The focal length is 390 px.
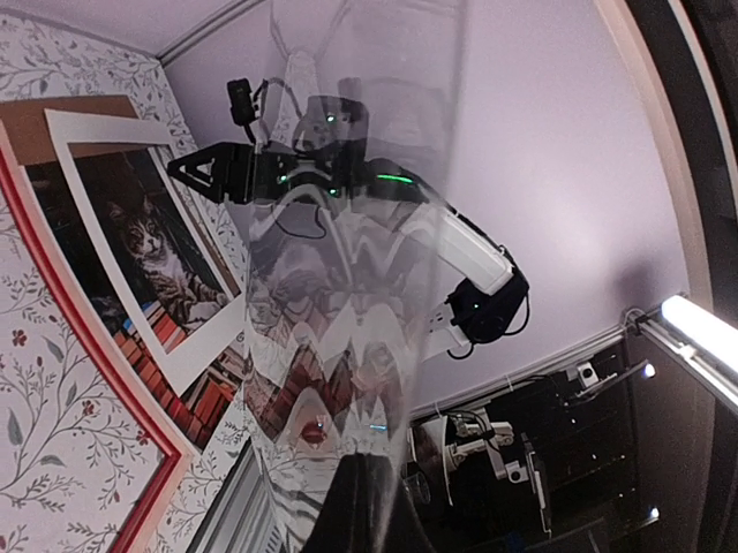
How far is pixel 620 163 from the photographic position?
71.5 cm

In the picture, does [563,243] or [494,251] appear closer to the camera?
[494,251]

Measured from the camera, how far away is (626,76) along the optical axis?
2.157 ft

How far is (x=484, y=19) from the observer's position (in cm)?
66.6

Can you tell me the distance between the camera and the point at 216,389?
501 mm

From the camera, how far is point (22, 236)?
0.955 ft

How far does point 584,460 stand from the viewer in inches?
141.86

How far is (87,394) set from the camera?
12.11 inches

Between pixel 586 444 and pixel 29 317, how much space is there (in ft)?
15.233

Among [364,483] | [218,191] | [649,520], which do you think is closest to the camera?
[364,483]

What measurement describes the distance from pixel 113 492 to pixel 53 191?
32.8 cm

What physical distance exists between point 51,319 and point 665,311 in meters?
1.000

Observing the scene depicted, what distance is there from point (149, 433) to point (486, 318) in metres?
0.457

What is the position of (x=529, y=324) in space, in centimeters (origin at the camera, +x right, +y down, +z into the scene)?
(37.2, 12.1, 83.2)

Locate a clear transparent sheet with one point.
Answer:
(369, 381)

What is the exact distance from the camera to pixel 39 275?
303 mm

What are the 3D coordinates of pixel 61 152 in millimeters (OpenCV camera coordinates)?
(-374, -146, 370)

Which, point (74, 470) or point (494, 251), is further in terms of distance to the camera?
point (494, 251)
